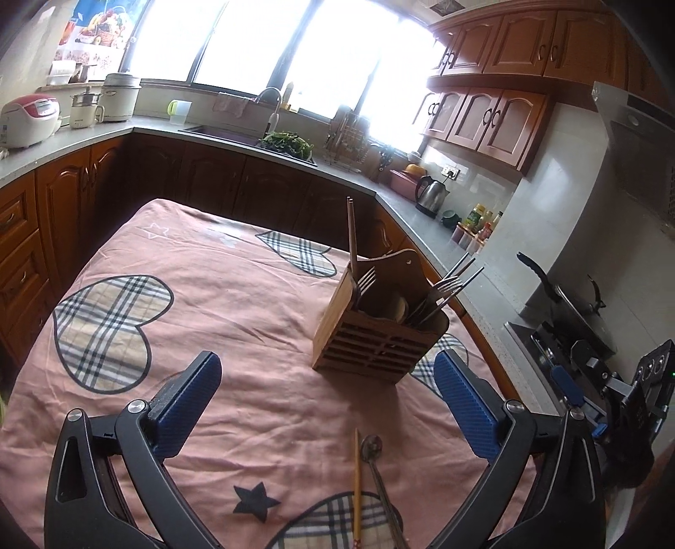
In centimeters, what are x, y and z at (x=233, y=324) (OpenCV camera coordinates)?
(-12.8, 6.6, 34.8)

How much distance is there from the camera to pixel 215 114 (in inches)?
56.11

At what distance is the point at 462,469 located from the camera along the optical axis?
0.257 m

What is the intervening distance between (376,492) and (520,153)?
1194mm

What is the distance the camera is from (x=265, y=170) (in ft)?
4.047

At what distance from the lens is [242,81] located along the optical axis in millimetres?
1488

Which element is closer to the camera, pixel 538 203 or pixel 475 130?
pixel 538 203

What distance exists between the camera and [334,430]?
0.272 meters

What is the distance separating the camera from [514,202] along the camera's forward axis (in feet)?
2.754

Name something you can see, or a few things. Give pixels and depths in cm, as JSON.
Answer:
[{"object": "pink cloth-covered worktop", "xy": [211, 296], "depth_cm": 37.4}]

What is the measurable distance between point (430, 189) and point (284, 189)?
872 mm

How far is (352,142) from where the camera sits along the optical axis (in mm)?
1545

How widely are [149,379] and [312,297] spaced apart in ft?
1.029

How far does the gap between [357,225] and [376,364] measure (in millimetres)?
1186

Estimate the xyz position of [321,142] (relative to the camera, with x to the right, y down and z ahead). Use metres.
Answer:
(-0.026, -0.941, 1.648)

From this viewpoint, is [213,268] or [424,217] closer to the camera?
[213,268]

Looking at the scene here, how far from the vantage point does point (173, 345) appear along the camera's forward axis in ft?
0.902

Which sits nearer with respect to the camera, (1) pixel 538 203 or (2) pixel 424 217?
(1) pixel 538 203
